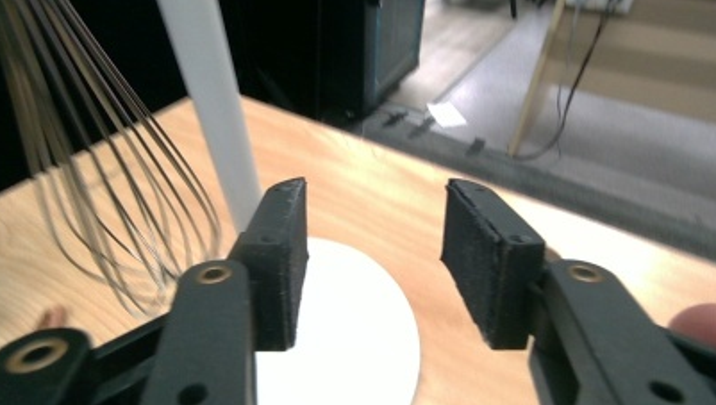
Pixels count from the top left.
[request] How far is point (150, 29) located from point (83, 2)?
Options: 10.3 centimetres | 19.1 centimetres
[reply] 19.1 centimetres
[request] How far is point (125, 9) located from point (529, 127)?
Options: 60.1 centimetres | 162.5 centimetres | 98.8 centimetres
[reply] 162.5 centimetres
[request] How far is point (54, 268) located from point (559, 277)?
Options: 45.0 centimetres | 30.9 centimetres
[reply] 45.0 centimetres
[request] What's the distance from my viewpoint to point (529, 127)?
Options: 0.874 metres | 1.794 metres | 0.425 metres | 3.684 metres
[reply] 1.794 metres
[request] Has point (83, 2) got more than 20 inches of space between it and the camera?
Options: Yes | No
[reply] Yes
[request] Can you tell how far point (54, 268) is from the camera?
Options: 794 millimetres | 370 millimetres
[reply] 370 millimetres
